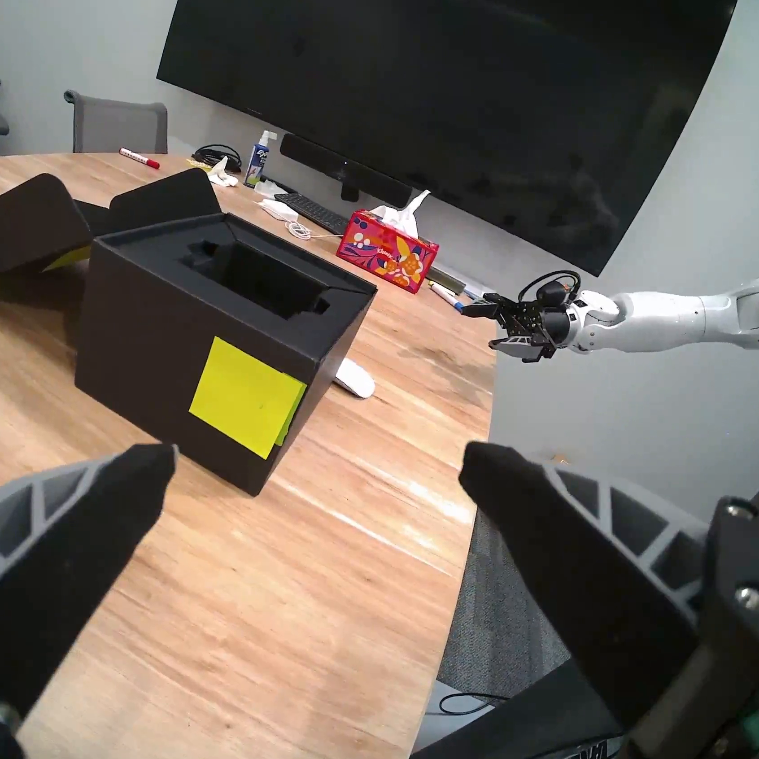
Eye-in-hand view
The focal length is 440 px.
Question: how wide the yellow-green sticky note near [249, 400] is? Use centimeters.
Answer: 8.0 cm

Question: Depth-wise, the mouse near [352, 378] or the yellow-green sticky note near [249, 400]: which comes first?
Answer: the yellow-green sticky note

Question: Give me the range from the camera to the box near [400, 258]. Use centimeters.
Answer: 107.0 cm

